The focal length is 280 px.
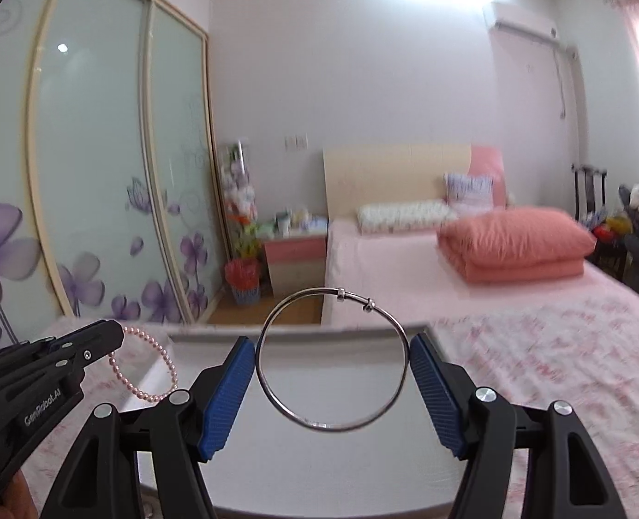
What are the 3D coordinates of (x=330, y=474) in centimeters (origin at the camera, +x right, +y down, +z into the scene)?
(0.6, 16.3, 17.1)

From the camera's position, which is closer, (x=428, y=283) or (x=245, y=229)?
(x=428, y=283)

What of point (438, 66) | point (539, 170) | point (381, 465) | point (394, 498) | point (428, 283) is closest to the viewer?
point (394, 498)

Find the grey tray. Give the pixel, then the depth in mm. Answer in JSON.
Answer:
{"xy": [333, 465], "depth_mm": 179}

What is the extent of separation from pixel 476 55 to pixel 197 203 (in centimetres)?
255.5

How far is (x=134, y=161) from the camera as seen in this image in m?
1.195

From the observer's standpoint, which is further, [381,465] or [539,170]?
[539,170]

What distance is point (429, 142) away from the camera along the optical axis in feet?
6.505

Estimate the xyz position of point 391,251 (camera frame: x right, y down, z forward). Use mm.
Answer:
(377, -45, 1467)

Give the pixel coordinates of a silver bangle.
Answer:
[332,359]

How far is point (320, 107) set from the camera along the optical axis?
1962mm

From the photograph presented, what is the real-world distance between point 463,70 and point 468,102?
11.54 inches

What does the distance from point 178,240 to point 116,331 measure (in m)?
1.645

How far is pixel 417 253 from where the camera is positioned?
4.633 feet

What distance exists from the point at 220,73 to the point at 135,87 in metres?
0.998

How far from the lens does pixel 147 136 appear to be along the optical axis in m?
1.249

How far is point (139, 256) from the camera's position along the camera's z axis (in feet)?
4.114

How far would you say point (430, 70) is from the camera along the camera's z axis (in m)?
1.779

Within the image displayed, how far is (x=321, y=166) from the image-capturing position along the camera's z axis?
2121 millimetres
